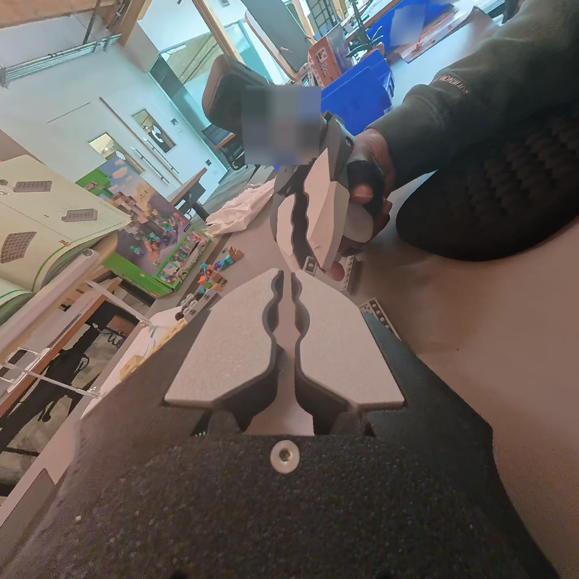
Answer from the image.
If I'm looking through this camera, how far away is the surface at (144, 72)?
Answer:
Roughly 195.3 inches.
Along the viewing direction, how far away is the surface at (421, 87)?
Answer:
Roughly 9.1 inches.
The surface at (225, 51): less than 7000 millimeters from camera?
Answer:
Yes.
